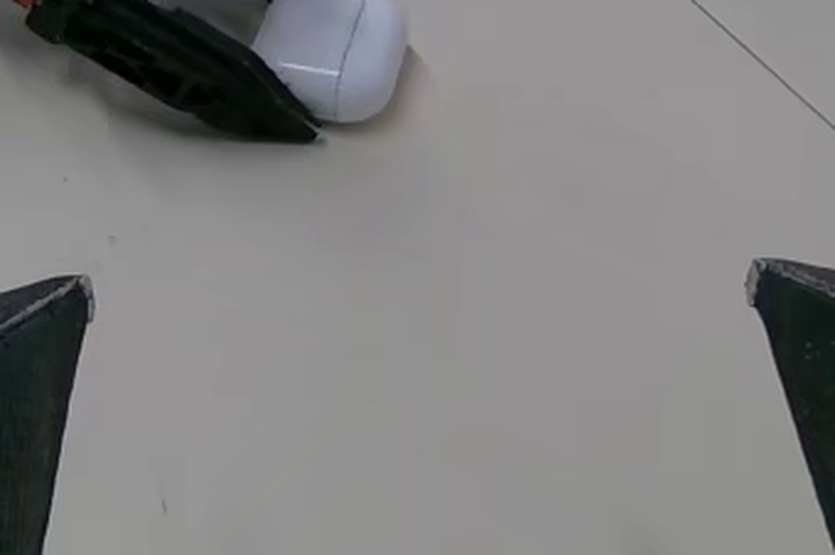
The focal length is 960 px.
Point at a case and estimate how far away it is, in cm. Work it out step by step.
Pixel: (340, 52)
Endpoints: (257, 37), (401, 66)
Apparent span = sqrt((401 - 257)^2 + (66 - 37)^2) = 147 px
Actual span ≈ 4.8 cm
Depth = focal length * actual span / apparent span = 960 * 4.8 / 147 = 31.3 cm
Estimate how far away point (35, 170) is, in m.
0.288
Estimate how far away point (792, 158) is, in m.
0.308
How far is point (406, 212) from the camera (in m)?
0.284
